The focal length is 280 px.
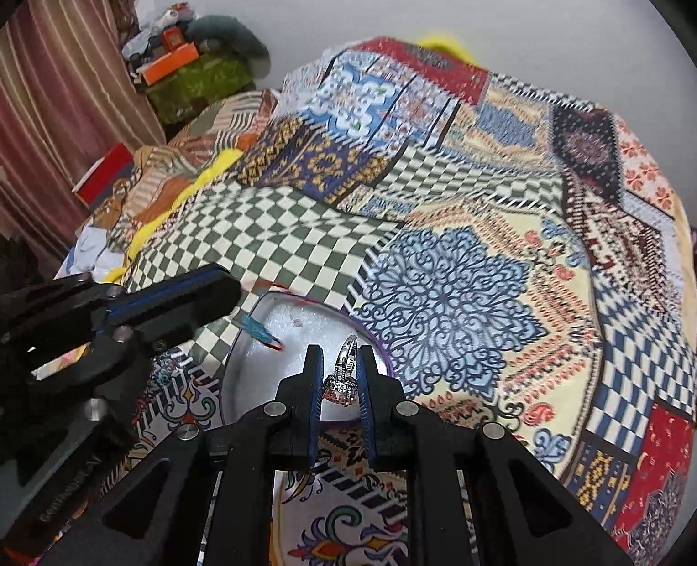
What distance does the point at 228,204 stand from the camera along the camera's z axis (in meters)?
0.264

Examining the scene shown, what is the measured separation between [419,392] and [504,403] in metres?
0.051

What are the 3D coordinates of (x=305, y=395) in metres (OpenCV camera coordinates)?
(-0.014, 0.037, 0.088)

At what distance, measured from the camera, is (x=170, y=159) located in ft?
2.186

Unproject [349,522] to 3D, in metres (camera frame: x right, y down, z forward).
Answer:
(0.002, 0.114, 0.098)

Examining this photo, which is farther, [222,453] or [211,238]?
[211,238]

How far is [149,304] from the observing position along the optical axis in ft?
0.267

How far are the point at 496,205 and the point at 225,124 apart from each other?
88.7 centimetres

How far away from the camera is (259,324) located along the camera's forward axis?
6.78 inches

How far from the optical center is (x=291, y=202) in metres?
0.267

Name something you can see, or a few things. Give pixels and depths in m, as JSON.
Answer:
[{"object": "patchwork bedspread", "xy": [458, 267], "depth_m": 0.189}, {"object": "white-lined container", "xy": [253, 372], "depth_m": 0.157}]

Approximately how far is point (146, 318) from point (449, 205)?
23.1 centimetres

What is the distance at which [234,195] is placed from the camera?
11.31 inches

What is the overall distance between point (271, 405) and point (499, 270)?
0.172m

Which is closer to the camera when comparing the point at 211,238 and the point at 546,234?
the point at 546,234

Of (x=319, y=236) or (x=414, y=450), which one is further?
(x=319, y=236)

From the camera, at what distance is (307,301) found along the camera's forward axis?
6.88 inches

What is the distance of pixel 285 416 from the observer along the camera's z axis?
7.5 centimetres
